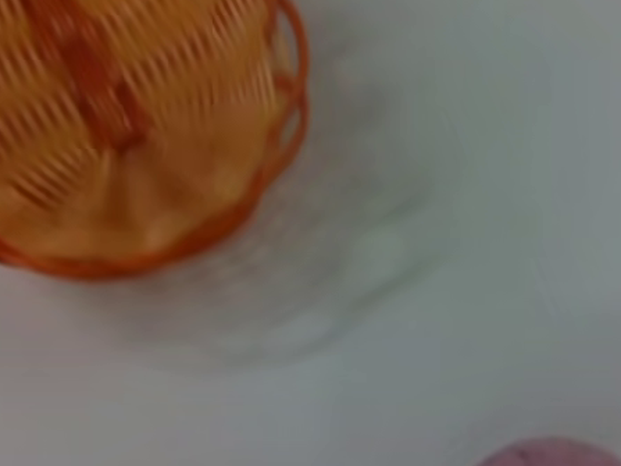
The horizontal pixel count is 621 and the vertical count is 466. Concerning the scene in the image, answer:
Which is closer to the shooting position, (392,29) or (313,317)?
(313,317)

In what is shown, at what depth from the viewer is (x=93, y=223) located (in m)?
0.245

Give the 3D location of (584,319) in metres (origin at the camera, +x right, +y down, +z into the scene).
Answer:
(0.081, 0.026, 0.247)

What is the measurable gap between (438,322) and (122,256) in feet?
0.301

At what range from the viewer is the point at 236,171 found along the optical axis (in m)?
0.235

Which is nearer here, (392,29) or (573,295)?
(573,295)

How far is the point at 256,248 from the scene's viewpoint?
0.256 m

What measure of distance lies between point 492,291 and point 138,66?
0.130 m

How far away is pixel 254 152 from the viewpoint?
232mm

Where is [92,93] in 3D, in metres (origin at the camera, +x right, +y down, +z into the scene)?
(-0.067, -0.043, 0.265)

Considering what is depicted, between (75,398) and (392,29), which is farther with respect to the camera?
(392,29)

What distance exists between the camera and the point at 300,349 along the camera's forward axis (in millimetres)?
244

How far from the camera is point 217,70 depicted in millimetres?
260

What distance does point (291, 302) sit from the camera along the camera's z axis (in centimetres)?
24.9

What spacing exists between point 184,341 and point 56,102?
8.5cm

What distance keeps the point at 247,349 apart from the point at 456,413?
2.44 inches

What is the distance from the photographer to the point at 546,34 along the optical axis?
285 millimetres

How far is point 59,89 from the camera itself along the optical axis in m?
0.266

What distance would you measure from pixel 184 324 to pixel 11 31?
4.39 inches

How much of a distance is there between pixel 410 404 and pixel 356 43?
12.2cm

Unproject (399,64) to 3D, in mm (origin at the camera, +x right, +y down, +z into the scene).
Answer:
(30, -56, 280)
